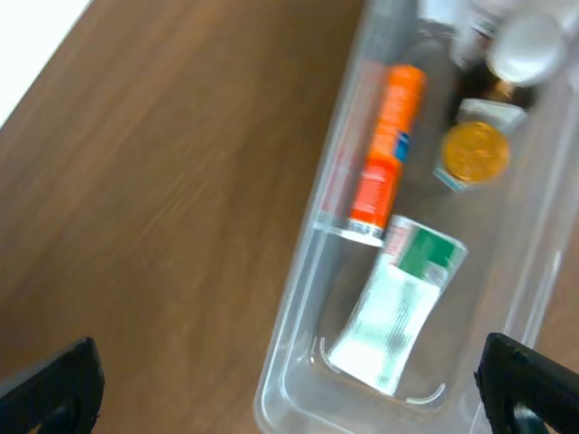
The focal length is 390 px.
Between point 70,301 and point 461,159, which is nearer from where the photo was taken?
point 461,159

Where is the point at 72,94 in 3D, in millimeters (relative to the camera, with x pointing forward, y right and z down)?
(429, -237, -134)

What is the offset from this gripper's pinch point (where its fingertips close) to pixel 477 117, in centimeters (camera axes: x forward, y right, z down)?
(16.9, 12.8, -10.2)

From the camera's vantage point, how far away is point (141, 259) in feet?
1.267

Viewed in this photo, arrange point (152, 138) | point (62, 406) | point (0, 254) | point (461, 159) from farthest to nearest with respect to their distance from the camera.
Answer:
point (0, 254) > point (152, 138) > point (461, 159) > point (62, 406)

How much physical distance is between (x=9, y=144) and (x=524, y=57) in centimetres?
52.2

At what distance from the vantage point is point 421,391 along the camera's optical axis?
301 millimetres

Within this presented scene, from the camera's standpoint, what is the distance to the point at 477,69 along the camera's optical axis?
0.304 meters

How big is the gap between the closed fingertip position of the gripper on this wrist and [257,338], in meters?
0.261

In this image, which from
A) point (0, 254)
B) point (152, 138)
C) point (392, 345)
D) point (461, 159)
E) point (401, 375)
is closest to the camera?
point (461, 159)

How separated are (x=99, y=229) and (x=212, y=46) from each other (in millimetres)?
217

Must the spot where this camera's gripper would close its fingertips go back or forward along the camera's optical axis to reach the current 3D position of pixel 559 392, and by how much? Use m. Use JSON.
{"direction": "back", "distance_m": 0.028}

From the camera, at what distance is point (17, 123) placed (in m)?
0.452

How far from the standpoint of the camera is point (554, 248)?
28.1 cm

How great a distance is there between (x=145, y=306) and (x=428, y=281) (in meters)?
0.264

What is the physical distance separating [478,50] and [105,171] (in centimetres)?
36.5

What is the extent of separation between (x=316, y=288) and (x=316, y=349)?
0.050 m

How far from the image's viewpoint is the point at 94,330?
398 mm

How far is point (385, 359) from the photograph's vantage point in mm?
282

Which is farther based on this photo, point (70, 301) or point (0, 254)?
point (0, 254)

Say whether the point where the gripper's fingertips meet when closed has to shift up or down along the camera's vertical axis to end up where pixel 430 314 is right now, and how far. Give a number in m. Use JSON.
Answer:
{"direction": "down", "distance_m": 0.042}

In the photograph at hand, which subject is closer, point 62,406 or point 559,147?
point 62,406

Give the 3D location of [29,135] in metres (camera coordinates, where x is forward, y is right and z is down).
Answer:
(0.445, -0.295, -0.092)

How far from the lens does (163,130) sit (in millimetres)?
390

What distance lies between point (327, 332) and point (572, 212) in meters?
0.205

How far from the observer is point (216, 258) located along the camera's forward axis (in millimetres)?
362

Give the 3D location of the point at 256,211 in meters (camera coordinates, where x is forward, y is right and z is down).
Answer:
(0.353, -0.030, -0.005)
